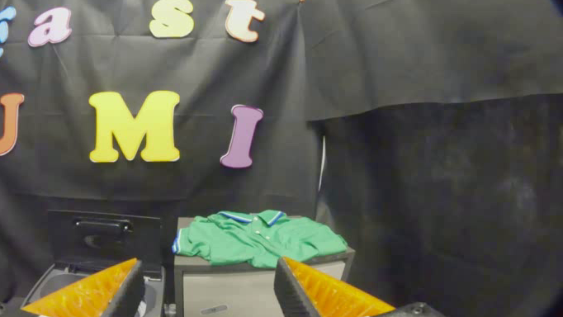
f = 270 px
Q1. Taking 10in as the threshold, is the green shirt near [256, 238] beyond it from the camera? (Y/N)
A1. Y

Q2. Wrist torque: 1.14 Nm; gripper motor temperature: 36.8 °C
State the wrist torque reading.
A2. 1.14 Nm

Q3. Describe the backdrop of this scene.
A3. The backdrop is dark, black fabric-like sheeting with colourful letters on it.

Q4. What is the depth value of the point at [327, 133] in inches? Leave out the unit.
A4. 47.2

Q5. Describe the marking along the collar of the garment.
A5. Blue and white trim

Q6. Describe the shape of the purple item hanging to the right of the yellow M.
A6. It is shaped like a slightly tilted capital letter I.

